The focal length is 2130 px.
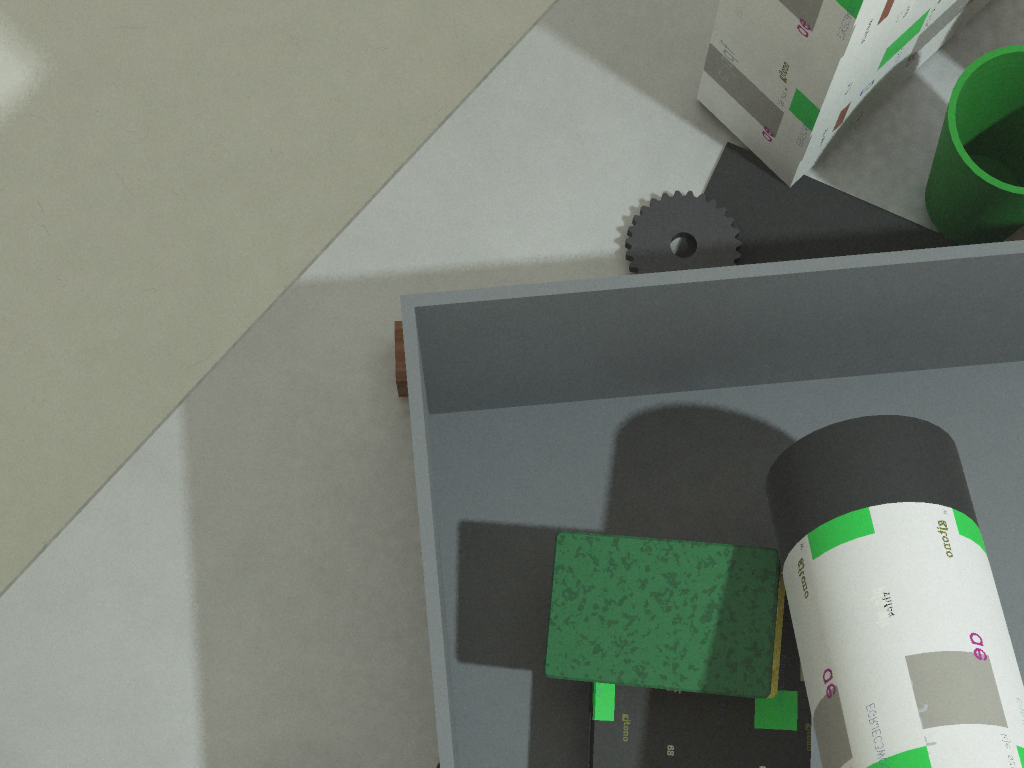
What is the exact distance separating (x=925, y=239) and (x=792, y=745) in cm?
24.4

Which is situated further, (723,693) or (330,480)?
(330,480)

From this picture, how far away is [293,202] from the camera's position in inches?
67.37

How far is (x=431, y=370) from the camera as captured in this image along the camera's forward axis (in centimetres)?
86.1

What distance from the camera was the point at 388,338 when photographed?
0.946 m

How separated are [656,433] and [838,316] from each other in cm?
12.3

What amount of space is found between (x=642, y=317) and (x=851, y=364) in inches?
5.61

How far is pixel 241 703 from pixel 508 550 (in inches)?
5.15

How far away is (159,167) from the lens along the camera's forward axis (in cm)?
171.8

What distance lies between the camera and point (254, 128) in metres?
1.727

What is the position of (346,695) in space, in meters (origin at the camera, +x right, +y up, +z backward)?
(-0.070, -0.132, -0.907)

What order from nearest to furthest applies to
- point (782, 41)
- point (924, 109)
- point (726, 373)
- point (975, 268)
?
point (975, 268), point (782, 41), point (726, 373), point (924, 109)

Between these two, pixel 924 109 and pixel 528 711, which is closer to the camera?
pixel 528 711

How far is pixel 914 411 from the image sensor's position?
3.070 ft

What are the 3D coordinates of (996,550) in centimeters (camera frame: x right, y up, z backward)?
(20.9, -7.2, -92.1)

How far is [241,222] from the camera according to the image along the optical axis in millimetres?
1707

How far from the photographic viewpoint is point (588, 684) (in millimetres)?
905
